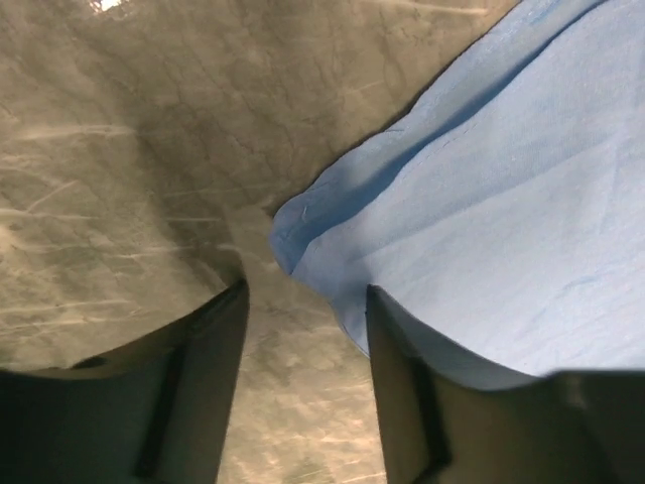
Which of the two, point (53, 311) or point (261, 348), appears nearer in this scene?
point (53, 311)

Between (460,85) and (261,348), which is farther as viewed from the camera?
(261,348)

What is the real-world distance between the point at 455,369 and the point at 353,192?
0.073 metres

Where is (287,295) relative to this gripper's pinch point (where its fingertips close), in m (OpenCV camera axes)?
(-0.007, 0.003, 0.009)

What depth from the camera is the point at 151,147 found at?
0.108 metres

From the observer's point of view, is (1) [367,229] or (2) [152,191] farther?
(1) [367,229]

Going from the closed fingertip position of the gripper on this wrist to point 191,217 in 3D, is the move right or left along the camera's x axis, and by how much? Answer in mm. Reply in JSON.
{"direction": "left", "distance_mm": 35}

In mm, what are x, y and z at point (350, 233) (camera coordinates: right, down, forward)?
(10, -4, 141)

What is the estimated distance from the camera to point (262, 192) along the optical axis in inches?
4.93

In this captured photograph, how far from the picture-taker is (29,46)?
88 millimetres

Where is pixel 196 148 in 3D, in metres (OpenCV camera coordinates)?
(-0.035, -0.027, 0.111)

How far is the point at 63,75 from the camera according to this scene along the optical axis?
0.093 meters

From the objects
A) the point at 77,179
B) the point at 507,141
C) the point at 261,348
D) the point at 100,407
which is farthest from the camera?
the point at 261,348

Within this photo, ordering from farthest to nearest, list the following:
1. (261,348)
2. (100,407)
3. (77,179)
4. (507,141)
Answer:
1. (261,348)
2. (507,141)
3. (77,179)
4. (100,407)

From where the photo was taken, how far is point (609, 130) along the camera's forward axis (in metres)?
0.140

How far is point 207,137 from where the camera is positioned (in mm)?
110

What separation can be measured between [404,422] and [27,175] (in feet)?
0.374

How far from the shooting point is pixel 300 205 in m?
0.130

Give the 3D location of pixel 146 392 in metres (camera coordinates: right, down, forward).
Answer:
(-0.029, 0.025, 0.065)

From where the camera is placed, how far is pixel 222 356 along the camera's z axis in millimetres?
112

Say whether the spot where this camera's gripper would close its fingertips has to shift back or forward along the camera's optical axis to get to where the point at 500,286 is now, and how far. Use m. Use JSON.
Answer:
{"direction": "forward", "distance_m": 0.036}

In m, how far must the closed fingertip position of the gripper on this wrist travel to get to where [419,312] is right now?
0.062

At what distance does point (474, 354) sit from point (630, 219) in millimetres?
145

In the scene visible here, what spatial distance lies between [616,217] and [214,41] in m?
0.178

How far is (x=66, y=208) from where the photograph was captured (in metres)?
0.114

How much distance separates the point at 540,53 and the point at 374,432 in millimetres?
235

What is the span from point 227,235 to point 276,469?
8.08 inches
